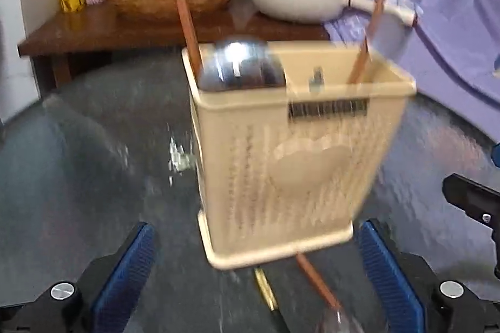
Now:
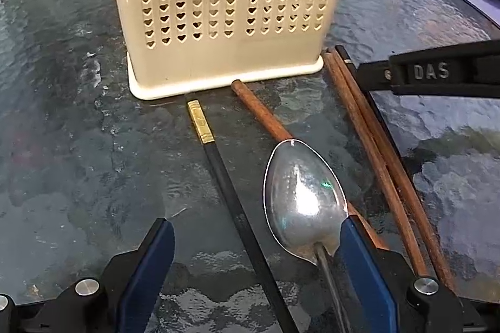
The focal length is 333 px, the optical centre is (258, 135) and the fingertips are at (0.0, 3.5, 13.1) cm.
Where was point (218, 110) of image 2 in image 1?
[277, 274]
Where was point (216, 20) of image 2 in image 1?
[278, 215]
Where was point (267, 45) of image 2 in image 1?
[313, 224]
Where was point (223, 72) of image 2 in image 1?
[280, 245]
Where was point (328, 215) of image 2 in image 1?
out of view
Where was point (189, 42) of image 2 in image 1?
[257, 229]
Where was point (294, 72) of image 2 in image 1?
[331, 240]
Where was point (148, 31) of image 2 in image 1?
[229, 226]
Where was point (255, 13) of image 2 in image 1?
[306, 208]
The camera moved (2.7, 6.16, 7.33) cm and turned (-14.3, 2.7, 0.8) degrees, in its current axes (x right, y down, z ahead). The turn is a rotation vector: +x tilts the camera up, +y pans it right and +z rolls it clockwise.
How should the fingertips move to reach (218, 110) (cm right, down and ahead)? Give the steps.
Match in image 1: (277, 274)
Lens distortion: too large to triangulate
Depth ≈ 19.9 cm
Right of the camera = (x - centre x) × depth / focal length = (218 - 258) × 19.9 / 333 = -2.4 cm
Down from the camera = (y - centre y) × depth / focal length = (110 - 135) × 19.9 / 333 = -1.5 cm
Offset = (right, down, depth) - fingertips = (-2.4, -1.5, 19.9) - (0.0, 3.5, 13.1) = (-2.4, -5.0, 6.8) cm
Is that point where the fingertips would close? no
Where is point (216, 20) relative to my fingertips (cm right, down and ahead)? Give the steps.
Match in image 1: (278, 215)
Lens distortion: too large to triangulate
Depth ≈ 17.6 cm
Right of the camera ≈ -2.4 cm
Down from the camera ≈ -6.4 cm
Offset = (right, down, depth) - fingertips = (-2.4, -6.4, 17.6) - (0.0, 3.5, 13.1) = (-2.4, -9.9, 4.5) cm
Is that point where the fingertips would close? no
